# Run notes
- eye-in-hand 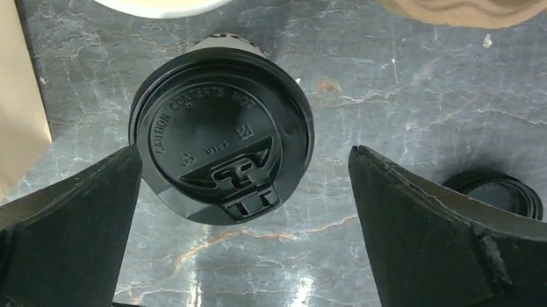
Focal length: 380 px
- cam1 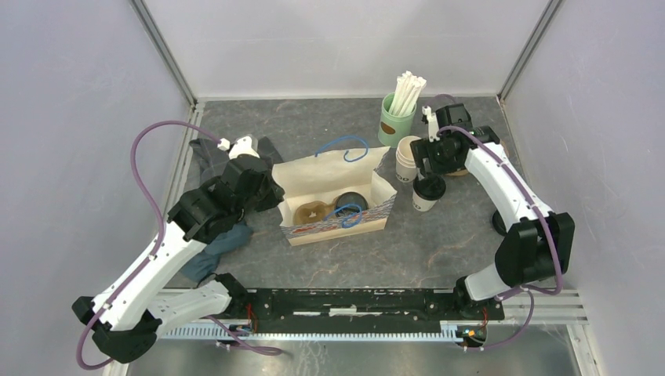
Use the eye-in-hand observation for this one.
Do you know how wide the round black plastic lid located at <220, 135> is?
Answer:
I'd say 8.6cm.
